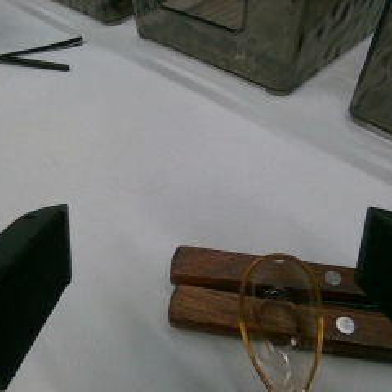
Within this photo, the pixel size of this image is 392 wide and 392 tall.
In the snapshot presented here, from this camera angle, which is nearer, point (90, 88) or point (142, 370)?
point (142, 370)

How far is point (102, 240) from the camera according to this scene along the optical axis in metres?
0.163

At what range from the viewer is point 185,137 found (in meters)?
0.207

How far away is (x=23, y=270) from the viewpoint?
0.222 feet

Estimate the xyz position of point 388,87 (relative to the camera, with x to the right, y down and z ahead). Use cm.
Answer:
(9.6, -5.5, 18.2)

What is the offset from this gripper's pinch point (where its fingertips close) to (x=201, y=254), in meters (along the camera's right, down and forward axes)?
(-0.001, 0.017, 0.032)

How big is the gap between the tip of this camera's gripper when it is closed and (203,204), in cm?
6.1

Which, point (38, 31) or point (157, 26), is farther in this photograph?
point (38, 31)

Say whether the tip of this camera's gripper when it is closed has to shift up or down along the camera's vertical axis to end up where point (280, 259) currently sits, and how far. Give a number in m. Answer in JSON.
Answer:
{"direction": "down", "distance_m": 0.018}

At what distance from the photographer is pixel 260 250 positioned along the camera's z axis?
0.155 meters

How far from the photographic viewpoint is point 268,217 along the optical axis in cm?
16.6

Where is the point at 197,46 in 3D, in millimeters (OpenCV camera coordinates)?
(0, -106, 251)

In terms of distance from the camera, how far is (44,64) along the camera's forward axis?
27.1cm

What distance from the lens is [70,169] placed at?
19.6 centimetres

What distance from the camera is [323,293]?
0.133 meters

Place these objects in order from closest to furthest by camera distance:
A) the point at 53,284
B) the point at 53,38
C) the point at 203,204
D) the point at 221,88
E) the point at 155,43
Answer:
the point at 53,284 → the point at 203,204 → the point at 221,88 → the point at 155,43 → the point at 53,38

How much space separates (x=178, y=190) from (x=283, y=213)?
52 mm

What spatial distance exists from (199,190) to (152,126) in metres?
0.060

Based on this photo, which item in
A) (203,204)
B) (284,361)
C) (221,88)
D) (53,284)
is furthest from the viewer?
(221,88)

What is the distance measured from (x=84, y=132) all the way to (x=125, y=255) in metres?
0.096

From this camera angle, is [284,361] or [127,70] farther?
[127,70]

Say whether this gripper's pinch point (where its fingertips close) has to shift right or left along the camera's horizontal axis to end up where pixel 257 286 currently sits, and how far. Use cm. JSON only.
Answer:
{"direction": "right", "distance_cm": 2.0}

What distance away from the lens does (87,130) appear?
0.713 feet

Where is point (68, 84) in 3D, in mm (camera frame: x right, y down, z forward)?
(-94, -82, 254)

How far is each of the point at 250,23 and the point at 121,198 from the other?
0.421 feet

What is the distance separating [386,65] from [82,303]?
7.07 inches

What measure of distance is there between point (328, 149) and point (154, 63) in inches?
5.72
